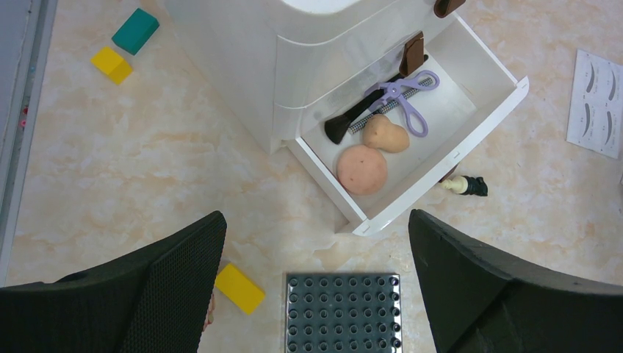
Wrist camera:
To reach the green brick near 141,25, which way would the purple eyelash curler need to slide across the image, right or left? left
If the robot picked up the green brick near 141,25, which way would it have to carry it in the image to reach the purple eyelash curler, down or up? down
Quick check: if the gripper pushes 5in straight ahead, do the fingertips stop short of the green brick near 141,25? (Y/N) Y
